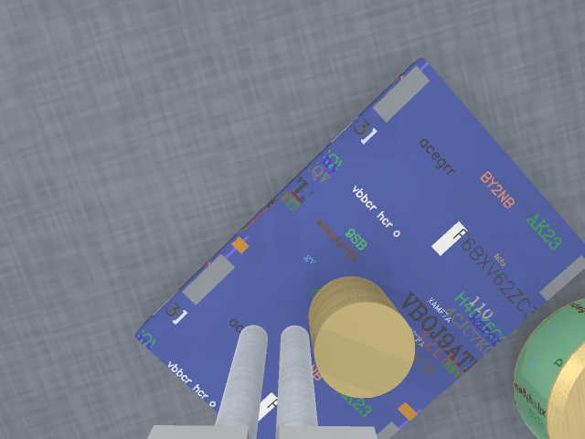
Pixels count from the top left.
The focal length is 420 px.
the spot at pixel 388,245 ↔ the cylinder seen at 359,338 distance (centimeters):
4.8
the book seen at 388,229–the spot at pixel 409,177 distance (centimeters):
2.4
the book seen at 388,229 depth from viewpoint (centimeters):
18.3
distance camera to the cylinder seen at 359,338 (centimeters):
15.4
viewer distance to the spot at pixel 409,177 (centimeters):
18.0
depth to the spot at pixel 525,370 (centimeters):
19.8
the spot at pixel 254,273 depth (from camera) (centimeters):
18.4
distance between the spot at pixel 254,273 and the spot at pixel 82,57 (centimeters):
12.2
